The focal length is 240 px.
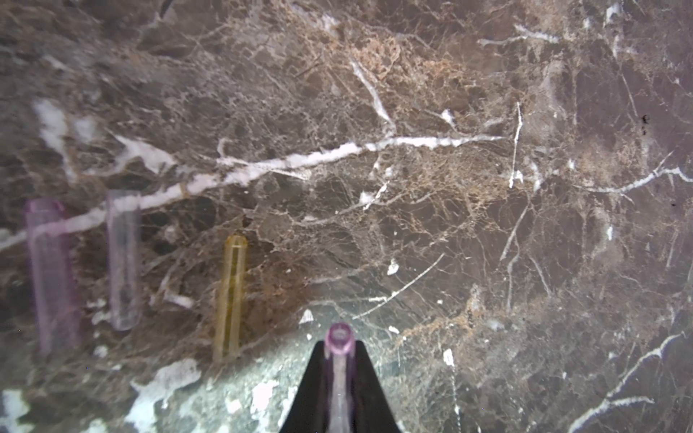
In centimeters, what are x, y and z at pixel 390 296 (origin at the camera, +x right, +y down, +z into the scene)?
(2.9, 4.2, 13.4)

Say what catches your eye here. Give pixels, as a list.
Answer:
- purple see-through protective cover [339,337]

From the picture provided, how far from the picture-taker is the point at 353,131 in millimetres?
126

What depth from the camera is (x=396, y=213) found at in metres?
0.135

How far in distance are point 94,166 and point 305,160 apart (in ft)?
0.261

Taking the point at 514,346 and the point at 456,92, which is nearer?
the point at 456,92

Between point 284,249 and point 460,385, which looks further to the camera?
point 460,385

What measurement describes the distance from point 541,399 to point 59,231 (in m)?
0.296

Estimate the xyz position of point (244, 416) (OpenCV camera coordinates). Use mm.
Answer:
(-42, 84, 109)

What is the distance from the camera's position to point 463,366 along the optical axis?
0.154 meters

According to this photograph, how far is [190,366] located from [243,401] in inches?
1.11

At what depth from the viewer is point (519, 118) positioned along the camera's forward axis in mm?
168

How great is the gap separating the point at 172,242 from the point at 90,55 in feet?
0.232

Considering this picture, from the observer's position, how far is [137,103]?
94mm

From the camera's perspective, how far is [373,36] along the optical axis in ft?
0.423

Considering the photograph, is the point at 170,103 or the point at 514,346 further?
the point at 514,346

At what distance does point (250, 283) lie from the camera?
0.109 meters

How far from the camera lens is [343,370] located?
79mm
